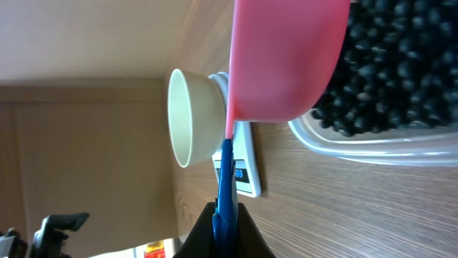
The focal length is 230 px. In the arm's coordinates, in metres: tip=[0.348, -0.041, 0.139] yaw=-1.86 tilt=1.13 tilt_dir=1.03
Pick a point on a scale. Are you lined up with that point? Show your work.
Scale: at (247, 176)
Going straight down, the gripper lands at: (424, 160)
Offset right in the image ≈ -0.217 m
Offset up in the image ≈ -0.094 m
Image right, in the arm's axes = (cos(yaw), sin(yaw)) = (cos(-1.86), sin(-1.86)) = (-0.285, -0.958)
Image up, in the arm's axes = (-sin(yaw), cos(yaw)) = (0.958, -0.285)
Move = offset right × image right + offset up × image up = -0.217 × (-0.285, -0.958) + (-0.094) × (0.958, -0.285) = (-0.028, 0.235) m
Goal = tip + move = (0.348, -0.041) + (-0.028, 0.235) = (0.320, 0.194) m
Length of the move = √((-0.028)² + 0.235²) = 0.237 m
Lined up (within 0.02 m)? 0.237 ≥ 0.02, so no
